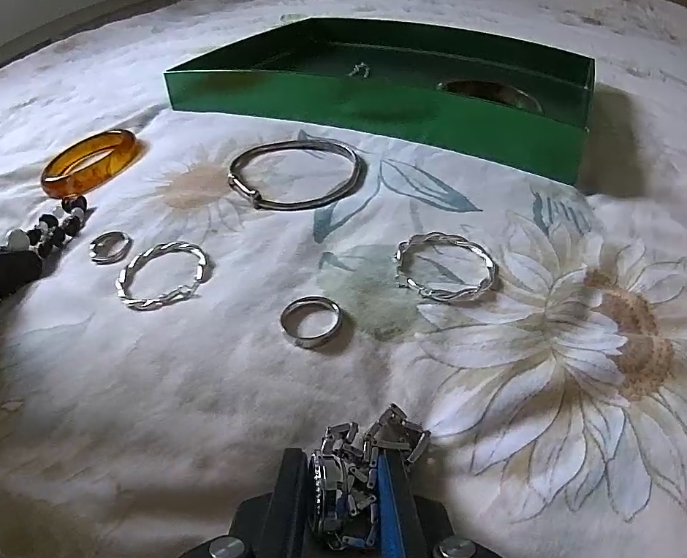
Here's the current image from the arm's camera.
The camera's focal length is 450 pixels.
### what depth is the point at [669, 63] at
Answer in a sentence.
The camera sees the point at [669, 63] at a depth of 53.5 cm.

### For this image, determine the depth of the wristwatch at pixel [343, 490]. Answer in a sentence.
The camera depth at the wristwatch at pixel [343, 490] is 9.8 cm.

### Work out how far the point at [302, 394] is from the wristwatch at pixel [343, 490]. Answer in a sentence.
The direct distance between the point at [302, 394] and the wristwatch at pixel [343, 490] works out to 3.7 cm.

### Of the point at [434, 552] and the point at [216, 190], which lies nearer to the camera? Answer in a sentence.
Between the point at [434, 552] and the point at [216, 190], the one more in the foreground is the point at [434, 552].

### How far into the scene is the point at [302, 394], counting from the camera? Answer in a sentence.
Seen from the camera, the point at [302, 394] lies at a depth of 13.0 cm.

### Give the 3D distance separating the point at [226, 97] and the point at [669, 63]. Reply in plain English.
Straight-line distance, the point at [226, 97] to the point at [669, 63]: 69.7 cm.

